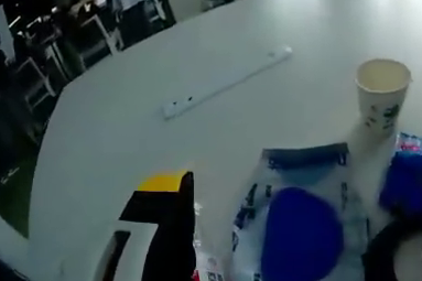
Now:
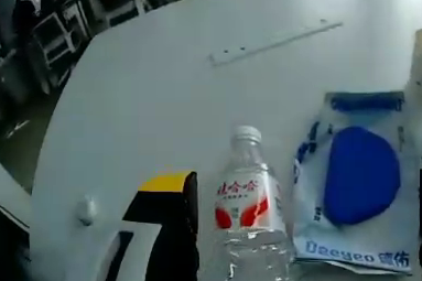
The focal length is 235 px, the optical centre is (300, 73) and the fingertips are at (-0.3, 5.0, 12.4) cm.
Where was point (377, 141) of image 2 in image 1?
[317, 203]
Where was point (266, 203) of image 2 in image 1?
[198, 277]
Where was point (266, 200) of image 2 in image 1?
[198, 274]
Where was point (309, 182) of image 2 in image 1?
[248, 248]
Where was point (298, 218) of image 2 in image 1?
out of view
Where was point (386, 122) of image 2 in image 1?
[327, 179]
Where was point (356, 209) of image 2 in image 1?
[295, 275]
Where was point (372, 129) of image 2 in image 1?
[312, 189]
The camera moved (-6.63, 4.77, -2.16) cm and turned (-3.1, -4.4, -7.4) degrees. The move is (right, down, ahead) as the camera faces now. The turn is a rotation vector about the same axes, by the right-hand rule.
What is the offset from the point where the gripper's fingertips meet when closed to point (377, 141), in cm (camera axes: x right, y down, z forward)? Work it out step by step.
Match in image 1: (317, 203)
Lens distortion: too large to triangulate
Estimated depth ≈ 24.0 cm
Right of the camera ≈ 8.4 cm
Down from the camera ≈ 7.4 cm
From the fingertips = (right, down, depth) − fingertips = (8.4, 7.4, 24.0) − (-0.3, 5.0, 12.4) = (8.7, 2.4, 11.6) cm
Between the fingers? no
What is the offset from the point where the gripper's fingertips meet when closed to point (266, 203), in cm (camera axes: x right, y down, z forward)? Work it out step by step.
Match in image 1: (198, 277)
Lens distortion: too large to triangulate
Estimated depth ≈ 15.3 cm
Right of the camera ≈ -2.6 cm
Down from the camera ≈ 9.6 cm
From the fingertips = (right, down, depth) − fingertips = (-2.6, 9.6, 15.3) − (-0.3, 5.0, 12.4) = (-2.3, 4.6, 2.9) cm
Between the fingers? no
